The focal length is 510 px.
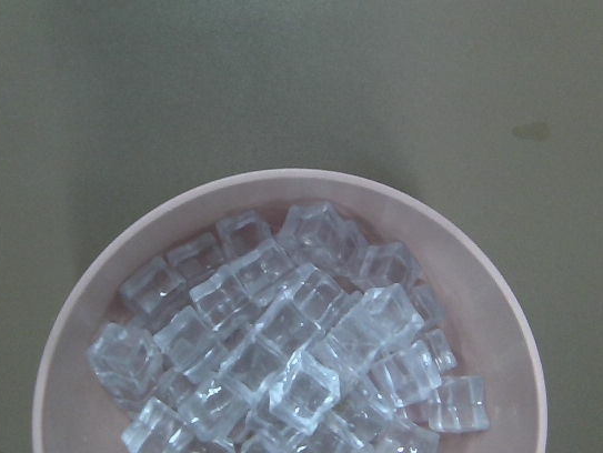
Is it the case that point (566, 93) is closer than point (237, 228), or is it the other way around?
point (237, 228)

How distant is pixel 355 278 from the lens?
243mm

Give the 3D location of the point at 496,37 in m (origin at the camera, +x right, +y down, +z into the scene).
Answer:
(0.113, -0.110, 0.303)

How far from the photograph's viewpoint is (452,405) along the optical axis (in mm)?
242

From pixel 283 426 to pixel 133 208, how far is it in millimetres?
146

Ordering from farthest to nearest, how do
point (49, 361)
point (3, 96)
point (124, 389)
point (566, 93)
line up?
point (566, 93) → point (3, 96) → point (124, 389) → point (49, 361)

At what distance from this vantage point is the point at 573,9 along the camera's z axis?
0.306 m

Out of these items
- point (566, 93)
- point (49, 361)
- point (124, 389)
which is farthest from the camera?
point (566, 93)

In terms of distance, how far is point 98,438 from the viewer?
22.6 cm

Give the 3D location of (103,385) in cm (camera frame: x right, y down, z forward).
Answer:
(-8.9, 7.2, 22.8)

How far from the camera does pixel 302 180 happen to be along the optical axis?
0.661 ft

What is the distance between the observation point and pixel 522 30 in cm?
30.4

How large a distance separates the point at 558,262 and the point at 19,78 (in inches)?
12.82

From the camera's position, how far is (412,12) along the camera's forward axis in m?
0.299

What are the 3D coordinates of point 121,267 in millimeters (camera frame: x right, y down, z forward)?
(-75, 17, 211)

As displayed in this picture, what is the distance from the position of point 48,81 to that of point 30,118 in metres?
0.023

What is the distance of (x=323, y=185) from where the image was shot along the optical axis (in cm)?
20.8

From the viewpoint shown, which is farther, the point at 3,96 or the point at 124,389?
the point at 3,96

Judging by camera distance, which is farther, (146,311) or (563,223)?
(563,223)

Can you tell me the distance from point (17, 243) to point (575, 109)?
0.330 m

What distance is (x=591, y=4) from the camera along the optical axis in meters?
0.307

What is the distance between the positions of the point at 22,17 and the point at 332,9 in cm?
17.3

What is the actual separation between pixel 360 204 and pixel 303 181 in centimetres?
3.2
